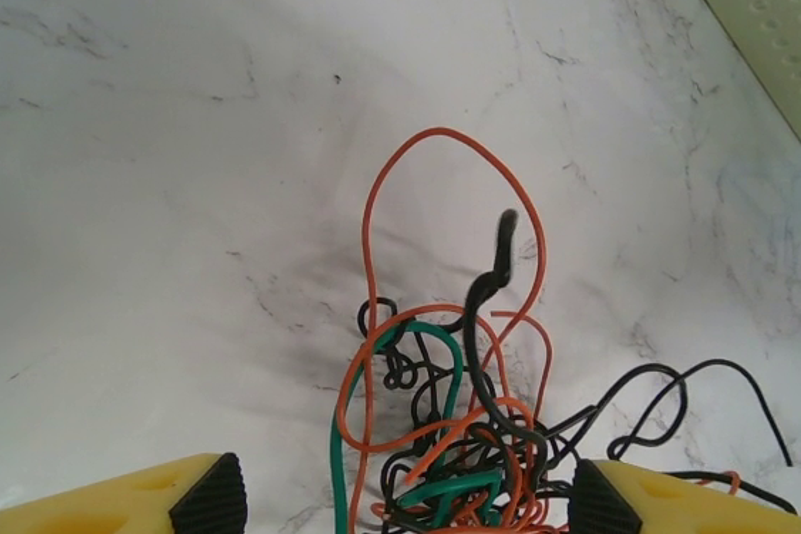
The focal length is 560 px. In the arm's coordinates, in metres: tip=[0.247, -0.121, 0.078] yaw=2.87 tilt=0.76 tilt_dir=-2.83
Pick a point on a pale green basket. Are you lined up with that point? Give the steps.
Pale green basket: at (793, 23)
Going straight down, the gripper lands at: (250, 398)
Gap right in the picture ≈ 0.247 m
Gap up in the picture ≈ 0.145 m
Picture right, in the arm's axes = (cos(yaw), sin(yaw)) = (cos(2.87), sin(2.87)) = (-0.963, 0.268)
Picture up, in the arm's axes = (-sin(yaw), cos(yaw)) = (-0.268, -0.963)
Move = gap right · picture right + gap up · picture up = 0.247 · (-0.963, 0.268) + 0.145 · (-0.268, -0.963) = (-0.277, -0.073) m
Goal = tip + move = (0.247, -0.121) + (-0.277, -0.073) = (-0.030, -0.194) m
Distance to move = √((-0.277)² + (-0.073)²) = 0.286 m
Lined up (within 0.02 m)? 0.286 ≥ 0.02, so no
